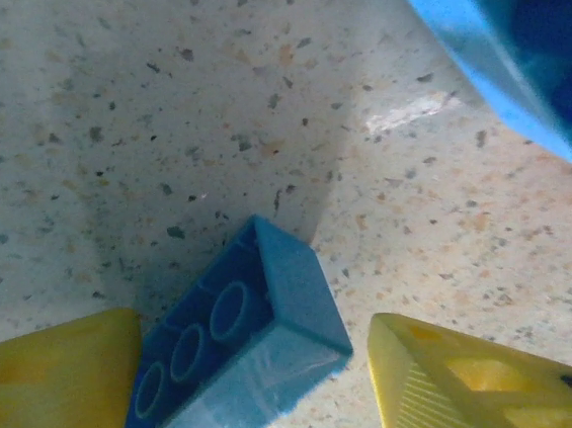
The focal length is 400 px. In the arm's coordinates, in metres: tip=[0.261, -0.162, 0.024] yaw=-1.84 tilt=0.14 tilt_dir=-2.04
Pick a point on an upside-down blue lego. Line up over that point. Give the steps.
Upside-down blue lego: at (258, 350)
Where the gripper would land: (253, 332)
Gap right in the image ≈ -0.001 m
Gap up in the image ≈ 0.015 m, after correcting for the viewing angle (in raw pixels, the point is below the landing spot)
Image right, in the arm's axes = (cos(yaw), sin(yaw)) = (cos(-1.84), sin(-1.84)) = (-0.266, -0.964)
Image up, in the arm's axes = (-sin(yaw), cos(yaw)) = (0.964, -0.266)
Move = gap right · image right + gap up · image up = -0.001 · (-0.266, -0.964) + 0.015 · (0.964, -0.266) = (0.015, -0.003) m
Goal = tip + move = (0.261, -0.162) + (0.015, -0.003) = (0.276, -0.165) m
Distance to move = √(0.015² + (-0.003)²) = 0.015 m
Lined up already (within 0.02 m)? 0.015 < 0.02, so yes
